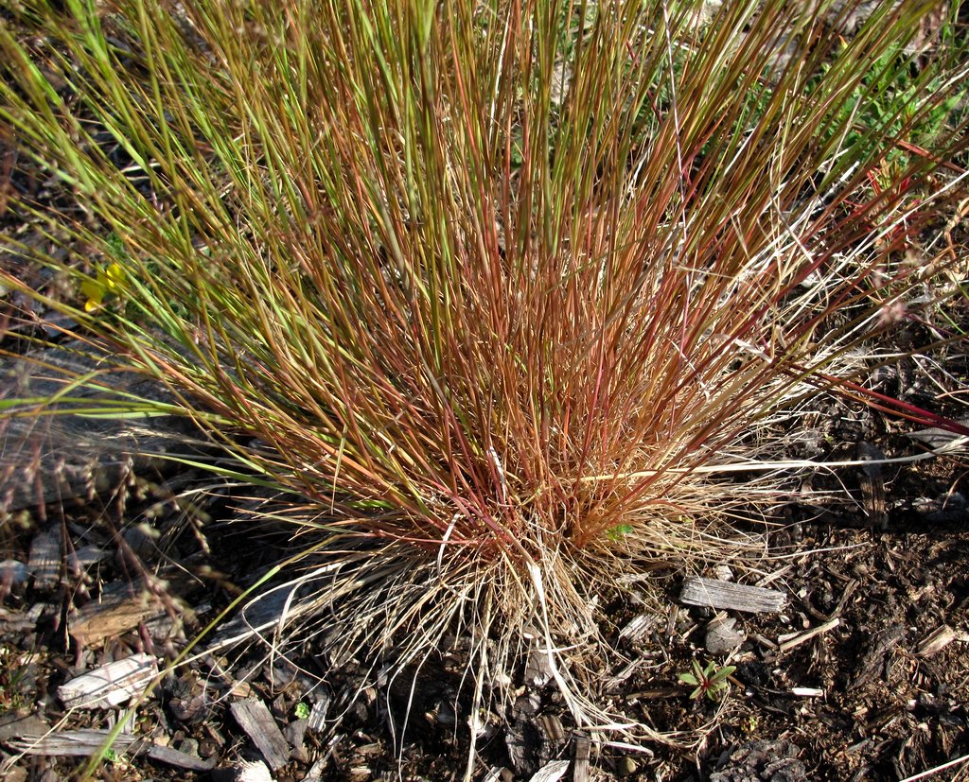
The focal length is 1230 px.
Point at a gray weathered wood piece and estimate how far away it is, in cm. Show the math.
Position in the image: (730, 595)
Opposite edges: (682, 589), (784, 602)
Size in pixels = √((784 - 682)² + (602 - 589)²) = 103 px
True size ≈ 4.8 cm
Distance = focal length × true size / size in pixels = 1230 × 4.8 / 103 = 57.3 cm
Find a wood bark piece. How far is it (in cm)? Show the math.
Position in the image: (97, 739)
Opposite edges: (10, 739), (212, 760)
Size in pixels = √((212 - 10)² + (760 - 739)²) = 203 px
True size ≈ 9.5 cm
Distance = focal length × true size / size in pixels = 1230 × 9.5 / 203 = 57.6 cm
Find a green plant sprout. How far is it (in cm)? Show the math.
Position in the image: (709, 681)
Opposite edges: (680, 683), (735, 669)
Size in pixels = √((735 - 680)² + (683 - 669)²) = 57 px
True size ≈ 2.5 cm
Distance = focal length × true size / size in pixels = 1230 × 2.5 / 57 = 53.9 cm
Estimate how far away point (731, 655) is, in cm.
56.3
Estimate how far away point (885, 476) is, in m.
0.61
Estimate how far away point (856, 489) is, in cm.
60.9
